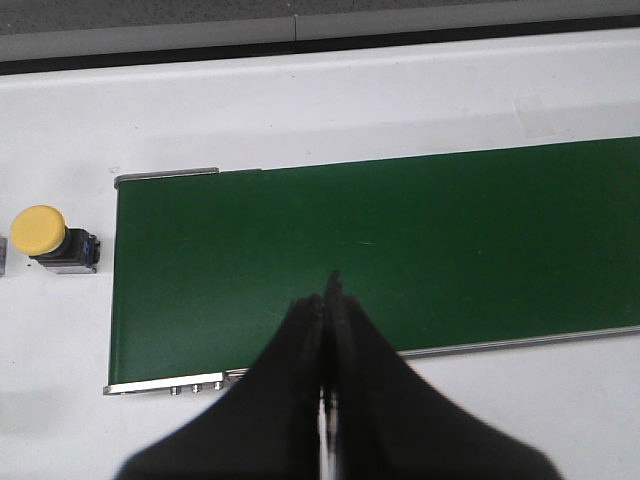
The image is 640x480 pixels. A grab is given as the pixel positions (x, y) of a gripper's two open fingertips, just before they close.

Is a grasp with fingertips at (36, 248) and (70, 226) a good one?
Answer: No

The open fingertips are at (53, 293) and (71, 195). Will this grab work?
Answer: Yes

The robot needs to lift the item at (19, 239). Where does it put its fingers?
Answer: [[54, 203], [59, 282]]

